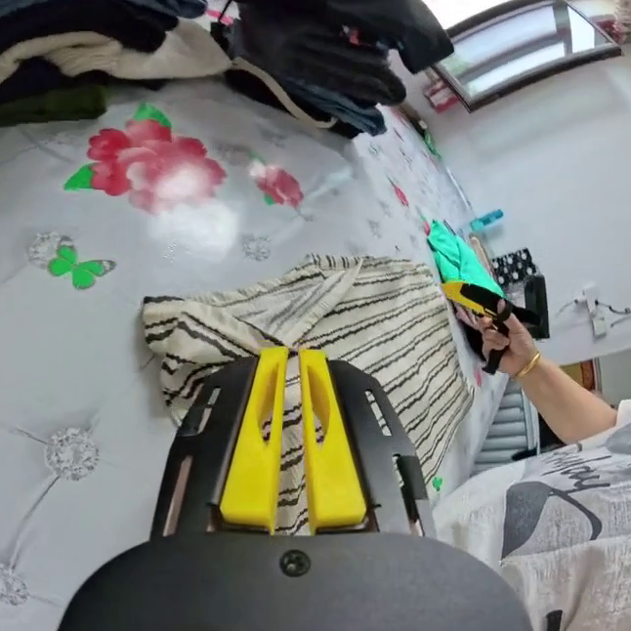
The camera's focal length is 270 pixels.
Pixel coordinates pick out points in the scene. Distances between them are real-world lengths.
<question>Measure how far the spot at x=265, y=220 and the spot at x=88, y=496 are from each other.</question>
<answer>Around 313 mm</answer>
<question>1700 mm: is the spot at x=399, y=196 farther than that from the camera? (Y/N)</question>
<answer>N</answer>
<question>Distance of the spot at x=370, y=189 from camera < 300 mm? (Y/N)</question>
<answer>N</answer>
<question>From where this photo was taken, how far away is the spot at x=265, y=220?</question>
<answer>Around 313 mm</answer>
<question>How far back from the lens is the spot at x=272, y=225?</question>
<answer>Around 318 mm</answer>
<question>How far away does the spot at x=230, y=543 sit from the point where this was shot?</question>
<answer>Around 42 mm</answer>
